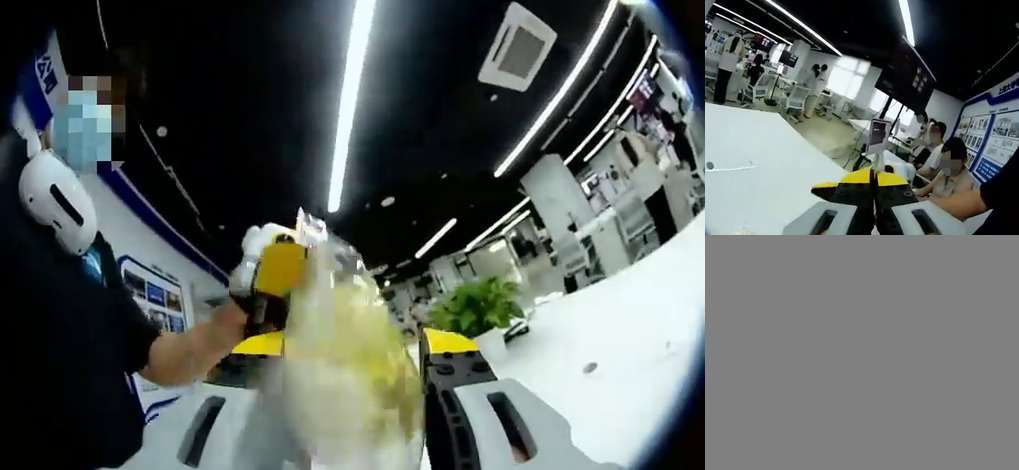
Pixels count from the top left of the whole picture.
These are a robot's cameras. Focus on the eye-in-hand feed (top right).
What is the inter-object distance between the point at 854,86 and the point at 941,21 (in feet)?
13.13

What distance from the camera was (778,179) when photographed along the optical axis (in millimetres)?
427

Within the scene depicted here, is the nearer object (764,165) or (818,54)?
(764,165)

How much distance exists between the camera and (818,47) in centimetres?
546.2

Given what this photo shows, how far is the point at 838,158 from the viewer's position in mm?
2387

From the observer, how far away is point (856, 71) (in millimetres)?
5164

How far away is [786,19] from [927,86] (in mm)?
5398

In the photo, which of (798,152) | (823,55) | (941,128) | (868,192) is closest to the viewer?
(868,192)

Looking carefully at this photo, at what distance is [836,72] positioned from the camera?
17.725ft

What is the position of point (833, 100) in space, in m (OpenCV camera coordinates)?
(-1.061, -0.598, 4.877)

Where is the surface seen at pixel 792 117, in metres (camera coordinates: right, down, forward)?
(-1.711, 0.027, 2.980)

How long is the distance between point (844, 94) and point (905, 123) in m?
2.56

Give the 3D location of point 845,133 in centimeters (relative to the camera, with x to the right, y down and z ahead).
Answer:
(-51.4, 47.5, 398.6)

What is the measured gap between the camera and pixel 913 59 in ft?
2.39

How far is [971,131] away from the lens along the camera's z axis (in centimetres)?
227.4

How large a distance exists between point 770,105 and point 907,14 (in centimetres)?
365.1

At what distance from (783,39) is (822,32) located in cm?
275.0

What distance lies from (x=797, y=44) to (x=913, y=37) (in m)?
5.41

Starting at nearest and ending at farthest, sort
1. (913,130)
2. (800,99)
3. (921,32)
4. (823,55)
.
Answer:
(921,32), (800,99), (913,130), (823,55)

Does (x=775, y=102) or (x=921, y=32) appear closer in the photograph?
(x=921, y=32)

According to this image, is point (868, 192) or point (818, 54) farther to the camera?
point (818, 54)

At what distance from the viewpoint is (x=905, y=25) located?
65.74 inches

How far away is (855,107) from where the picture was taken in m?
4.95
